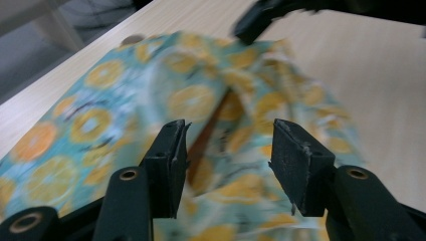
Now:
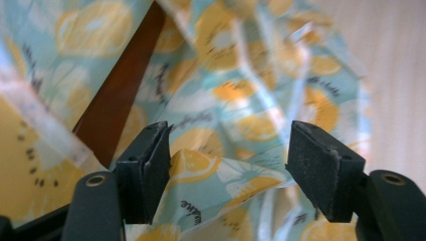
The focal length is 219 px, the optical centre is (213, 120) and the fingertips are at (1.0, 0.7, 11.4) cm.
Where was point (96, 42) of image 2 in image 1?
[191, 113]
